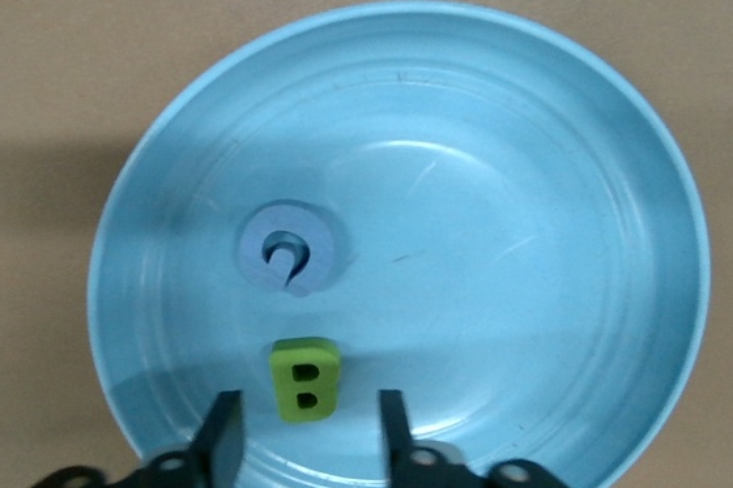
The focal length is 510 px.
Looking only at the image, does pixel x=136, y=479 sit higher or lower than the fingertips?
lower

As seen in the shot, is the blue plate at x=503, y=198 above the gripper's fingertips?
yes

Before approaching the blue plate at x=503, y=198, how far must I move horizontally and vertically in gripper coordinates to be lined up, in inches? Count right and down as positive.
2.6, -2.8

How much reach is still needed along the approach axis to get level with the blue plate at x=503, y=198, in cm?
1.5

